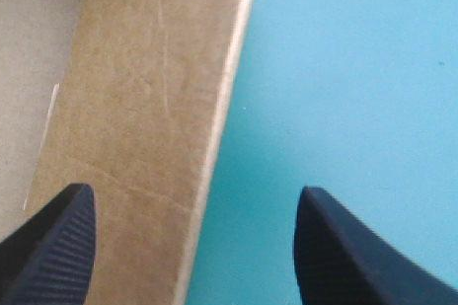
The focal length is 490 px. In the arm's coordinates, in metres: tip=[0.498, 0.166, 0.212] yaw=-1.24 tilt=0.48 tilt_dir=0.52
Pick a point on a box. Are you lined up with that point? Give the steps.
Box: pixel (62, 18)
Spot straight below the gripper: (198, 211)
Gap right in the picture ≈ -0.081 m
Gap up in the picture ≈ 0.083 m
Picture right, in the arm's axes = (cos(yaw), sin(yaw)) = (cos(-1.24), sin(-1.24)) = (0.325, -0.946)
Picture up, in the arm's axes = (-sin(yaw), cos(yaw)) = (0.946, 0.325)
Move = gap right · picture right + gap up · picture up = -0.081 · (0.325, -0.946) + 0.083 · (0.946, 0.325) = (0.052, 0.104) m
Target = tip + move = (0.498, 0.166) + (0.052, 0.104) = (0.550, 0.270) m
Length of the move = √(0.052² + 0.104²) = 0.116 m
Lined up (within 0.02 m)? 0.116 ≥ 0.02, so no
